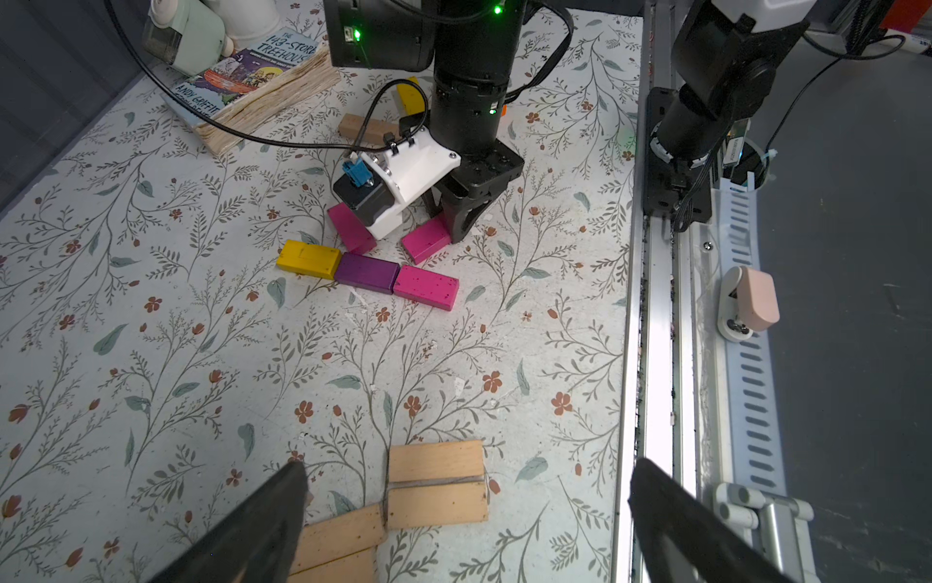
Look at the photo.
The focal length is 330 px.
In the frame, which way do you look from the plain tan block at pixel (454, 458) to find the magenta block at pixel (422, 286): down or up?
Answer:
up
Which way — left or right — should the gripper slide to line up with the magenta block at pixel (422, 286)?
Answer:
left
